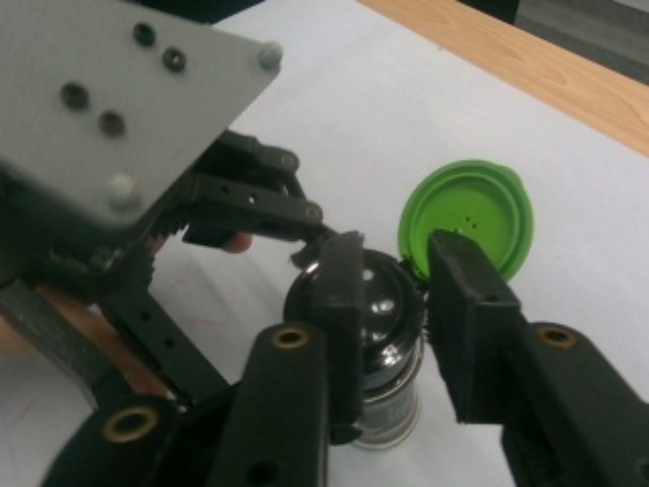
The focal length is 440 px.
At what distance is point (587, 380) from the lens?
0.067 m

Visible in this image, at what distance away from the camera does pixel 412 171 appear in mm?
291

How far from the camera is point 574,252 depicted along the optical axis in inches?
9.28

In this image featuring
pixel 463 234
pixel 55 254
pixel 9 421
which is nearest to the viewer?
pixel 55 254

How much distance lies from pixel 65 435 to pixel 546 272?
261mm

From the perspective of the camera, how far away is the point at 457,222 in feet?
0.416

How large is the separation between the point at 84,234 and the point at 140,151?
3.7 centimetres

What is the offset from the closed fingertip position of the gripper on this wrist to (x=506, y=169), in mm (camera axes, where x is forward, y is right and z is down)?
(5, 32, -29)

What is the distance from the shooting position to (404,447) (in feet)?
0.642

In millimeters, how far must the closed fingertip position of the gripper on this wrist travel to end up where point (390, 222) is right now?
162

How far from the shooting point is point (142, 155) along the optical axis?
0.072m

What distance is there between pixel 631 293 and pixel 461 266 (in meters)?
0.177

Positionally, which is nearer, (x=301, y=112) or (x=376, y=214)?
(x=376, y=214)

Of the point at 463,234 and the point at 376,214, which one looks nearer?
the point at 463,234

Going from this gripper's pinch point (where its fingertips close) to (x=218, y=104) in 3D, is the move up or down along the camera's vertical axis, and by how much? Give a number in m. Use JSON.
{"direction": "up", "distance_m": 0.034}

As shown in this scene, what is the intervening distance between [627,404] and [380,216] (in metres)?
0.217

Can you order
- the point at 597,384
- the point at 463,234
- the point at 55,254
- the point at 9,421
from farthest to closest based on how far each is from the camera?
1. the point at 9,421
2. the point at 463,234
3. the point at 55,254
4. the point at 597,384

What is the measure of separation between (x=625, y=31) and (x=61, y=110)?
1.730m

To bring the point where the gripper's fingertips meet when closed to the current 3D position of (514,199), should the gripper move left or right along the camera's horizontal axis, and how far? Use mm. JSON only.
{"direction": "right", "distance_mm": 34}

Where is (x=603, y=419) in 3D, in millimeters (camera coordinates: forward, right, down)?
(59, 39, 25)

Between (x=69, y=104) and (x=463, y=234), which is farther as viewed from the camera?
(x=463, y=234)

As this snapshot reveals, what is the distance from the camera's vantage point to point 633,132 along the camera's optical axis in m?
0.305

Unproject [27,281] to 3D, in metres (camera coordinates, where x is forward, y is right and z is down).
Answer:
(0.096, -0.062, 0.008)

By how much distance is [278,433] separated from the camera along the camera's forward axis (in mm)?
61

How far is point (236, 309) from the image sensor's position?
0.252 m

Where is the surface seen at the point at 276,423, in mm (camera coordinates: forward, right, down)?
(63, -7, 25)

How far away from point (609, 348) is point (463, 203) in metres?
0.140
